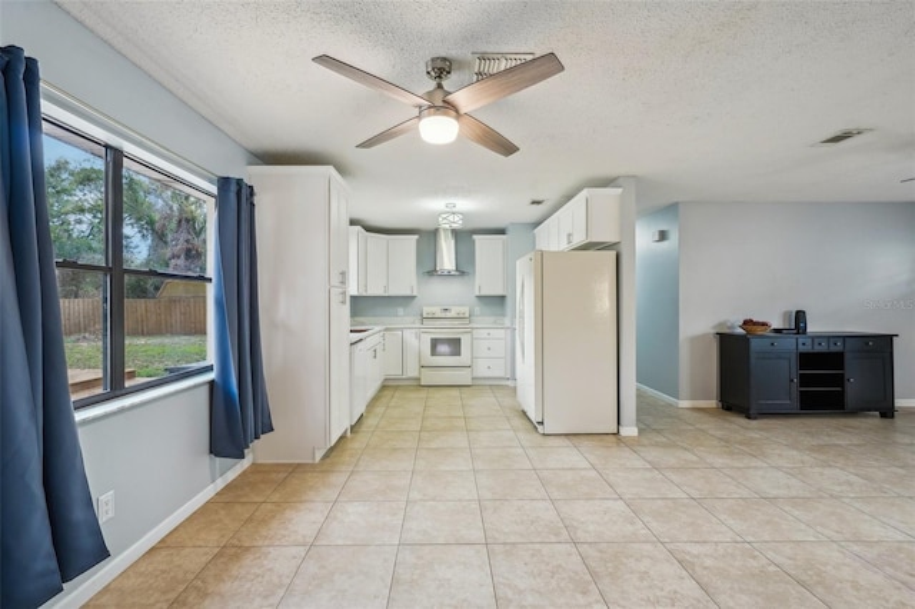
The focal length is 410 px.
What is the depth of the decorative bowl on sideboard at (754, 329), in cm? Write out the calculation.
Endpoints: (741, 329), (771, 329)
Actual size ≈ 33.3 cm
Size in the image = 771 - 741 = 30 px
Depth = focal length * actual size / size in the image = 410 * 33.3 / 30 = 455.1 cm
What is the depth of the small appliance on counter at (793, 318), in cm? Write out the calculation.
Endpoints: (772, 329), (807, 329)
Actual size ≈ 40.2 cm
Size in the image = 807 - 772 = 35 px
Depth = focal length * actual size / size in the image = 410 * 40.2 / 35 = 470.9 cm
